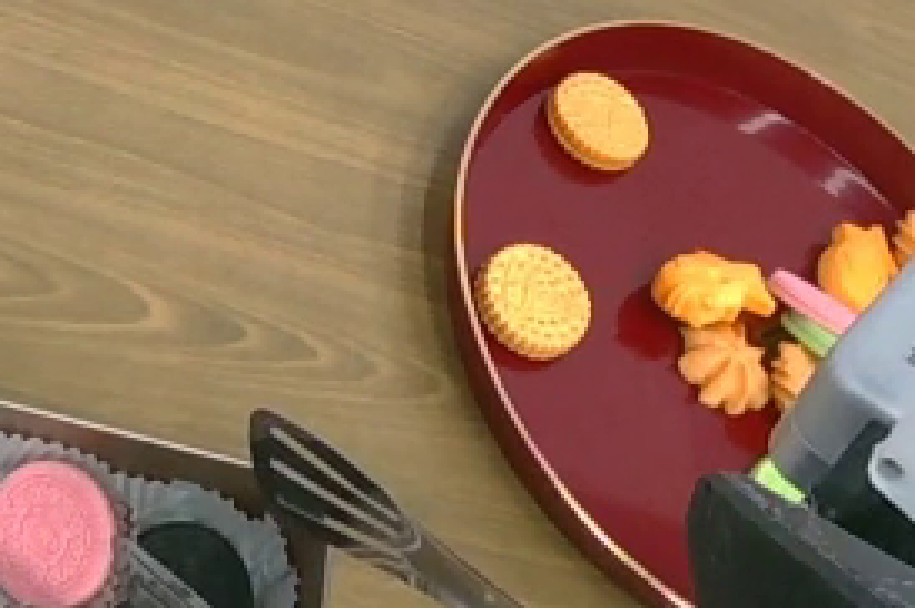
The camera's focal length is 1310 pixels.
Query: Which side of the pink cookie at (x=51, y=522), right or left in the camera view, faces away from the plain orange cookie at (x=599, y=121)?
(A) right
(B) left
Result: B
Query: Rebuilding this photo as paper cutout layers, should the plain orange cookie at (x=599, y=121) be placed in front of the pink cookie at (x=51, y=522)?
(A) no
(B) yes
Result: A
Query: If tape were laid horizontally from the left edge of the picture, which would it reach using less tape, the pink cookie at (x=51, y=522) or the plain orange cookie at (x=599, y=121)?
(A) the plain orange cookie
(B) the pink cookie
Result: B
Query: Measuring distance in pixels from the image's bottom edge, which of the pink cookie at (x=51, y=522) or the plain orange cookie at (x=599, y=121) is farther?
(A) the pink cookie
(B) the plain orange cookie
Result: B
